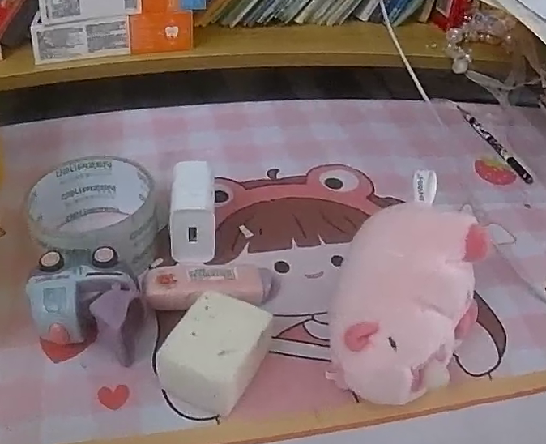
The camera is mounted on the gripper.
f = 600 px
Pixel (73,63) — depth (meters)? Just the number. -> 0.526
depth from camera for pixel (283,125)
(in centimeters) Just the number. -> 52.9
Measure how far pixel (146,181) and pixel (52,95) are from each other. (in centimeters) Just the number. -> 27.3
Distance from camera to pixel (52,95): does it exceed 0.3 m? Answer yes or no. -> yes
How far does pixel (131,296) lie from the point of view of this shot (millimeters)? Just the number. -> 309
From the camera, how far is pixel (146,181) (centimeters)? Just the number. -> 38.2
